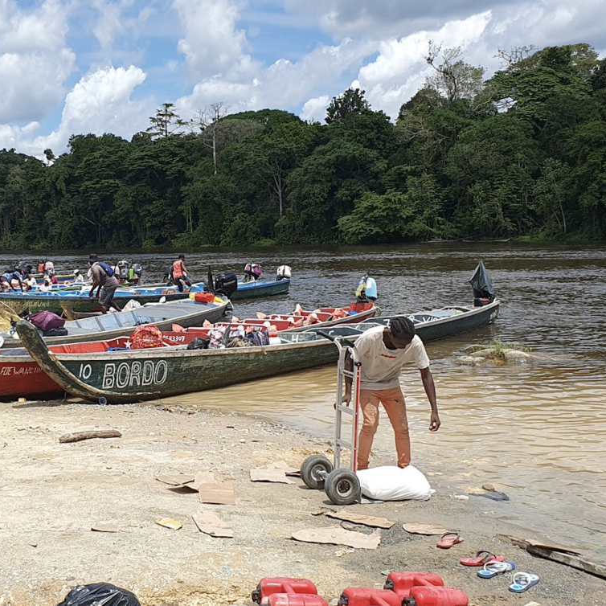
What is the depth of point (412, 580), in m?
4.78
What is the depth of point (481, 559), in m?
5.50
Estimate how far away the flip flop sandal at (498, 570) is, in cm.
534.8
